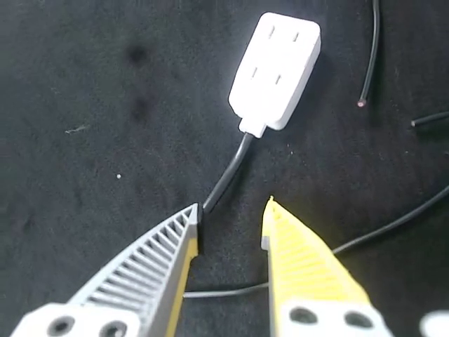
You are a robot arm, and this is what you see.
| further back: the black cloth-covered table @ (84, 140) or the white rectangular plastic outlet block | The black cloth-covered table. |
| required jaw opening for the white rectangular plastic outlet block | 33 mm. |
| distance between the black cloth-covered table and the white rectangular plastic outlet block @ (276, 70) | 123 mm. |
